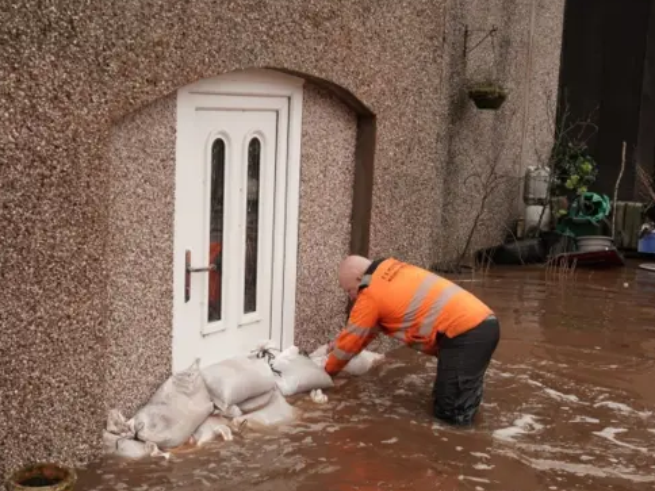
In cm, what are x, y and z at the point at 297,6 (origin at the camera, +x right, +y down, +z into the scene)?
(-22, -172, 669)

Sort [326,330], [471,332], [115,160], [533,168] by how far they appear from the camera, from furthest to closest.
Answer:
1. [533,168]
2. [326,330]
3. [471,332]
4. [115,160]

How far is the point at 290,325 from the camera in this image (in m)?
7.57

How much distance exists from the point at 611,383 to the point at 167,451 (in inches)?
156

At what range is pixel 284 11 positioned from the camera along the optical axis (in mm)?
6566

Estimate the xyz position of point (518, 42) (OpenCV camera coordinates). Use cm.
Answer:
(271, -288, 1330)

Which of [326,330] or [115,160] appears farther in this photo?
[326,330]

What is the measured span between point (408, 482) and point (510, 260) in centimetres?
811

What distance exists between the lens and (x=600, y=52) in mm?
15934

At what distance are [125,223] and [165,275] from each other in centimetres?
57

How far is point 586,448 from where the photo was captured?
6294 mm

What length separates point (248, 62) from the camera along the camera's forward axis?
6273 millimetres

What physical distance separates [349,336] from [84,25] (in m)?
2.91

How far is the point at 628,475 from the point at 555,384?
189cm

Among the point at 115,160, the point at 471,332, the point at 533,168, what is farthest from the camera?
the point at 533,168

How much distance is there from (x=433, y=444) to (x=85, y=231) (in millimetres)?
2699

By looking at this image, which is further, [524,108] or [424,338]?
[524,108]

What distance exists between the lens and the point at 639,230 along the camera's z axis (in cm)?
1489

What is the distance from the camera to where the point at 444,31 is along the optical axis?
8.86 meters

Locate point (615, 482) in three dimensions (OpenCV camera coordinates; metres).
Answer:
(1.75, 1.44, 5.73)

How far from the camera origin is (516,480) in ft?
18.6

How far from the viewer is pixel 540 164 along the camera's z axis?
14392mm

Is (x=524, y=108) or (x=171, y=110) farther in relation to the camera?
(x=524, y=108)
